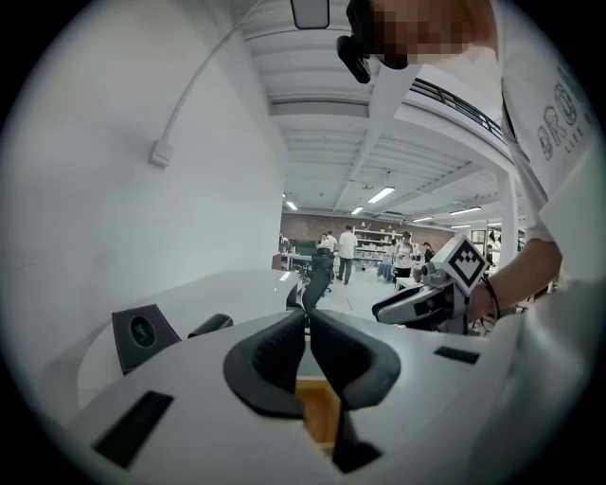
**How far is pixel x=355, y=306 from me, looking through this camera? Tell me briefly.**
The camera is 272.7 cm from pixel x=355, y=306.

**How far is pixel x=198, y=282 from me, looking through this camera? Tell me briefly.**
The camera is 65.1 cm from pixel x=198, y=282.

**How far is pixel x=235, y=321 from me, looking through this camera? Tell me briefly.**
The camera is 40.8 cm from pixel x=235, y=321.

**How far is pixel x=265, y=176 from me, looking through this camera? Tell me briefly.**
The camera is 153.1 cm from pixel x=265, y=176.

